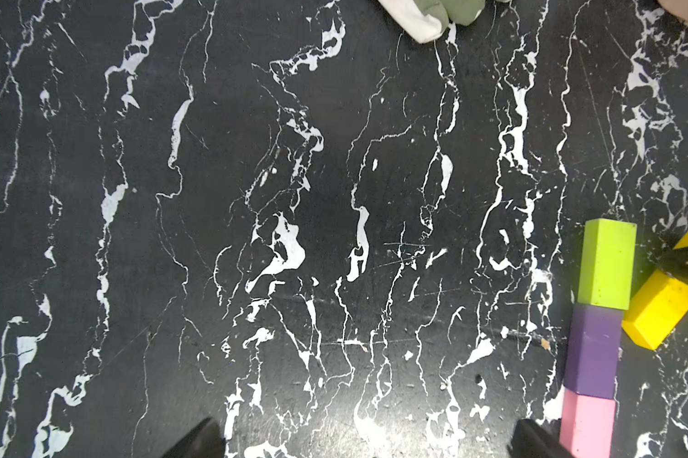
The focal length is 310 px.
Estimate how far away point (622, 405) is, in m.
0.237
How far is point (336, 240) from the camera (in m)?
0.227
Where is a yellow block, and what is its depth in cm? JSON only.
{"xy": [663, 300], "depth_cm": 22.1}
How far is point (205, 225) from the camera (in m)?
0.221
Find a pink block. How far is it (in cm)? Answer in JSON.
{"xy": [587, 413], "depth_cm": 21.9}
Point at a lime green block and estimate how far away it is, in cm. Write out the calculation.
Position in the image: (608, 240)
Opposite edges: (603, 306), (611, 219)
Apparent size = √((611 - 603)² + (306 - 219)²) = 87 px
Actual size ≈ 6.0 cm
Depth = focal length × actual size / apparent size = 310 × 6.0 / 87 = 21.4 cm
